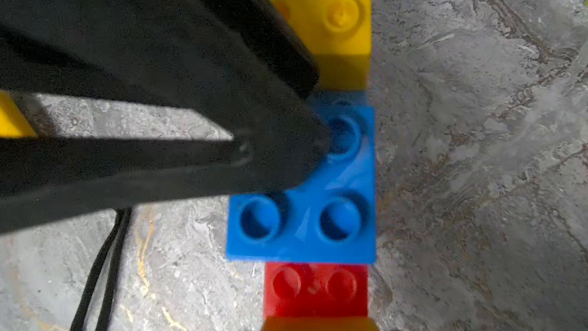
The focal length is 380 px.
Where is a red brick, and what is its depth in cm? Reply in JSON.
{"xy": [303, 288], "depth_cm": 9.9}
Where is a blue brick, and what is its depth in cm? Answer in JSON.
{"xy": [314, 223], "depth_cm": 7.8}
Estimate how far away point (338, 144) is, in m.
0.081
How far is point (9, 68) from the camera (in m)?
0.082
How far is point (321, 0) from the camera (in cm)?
9.9
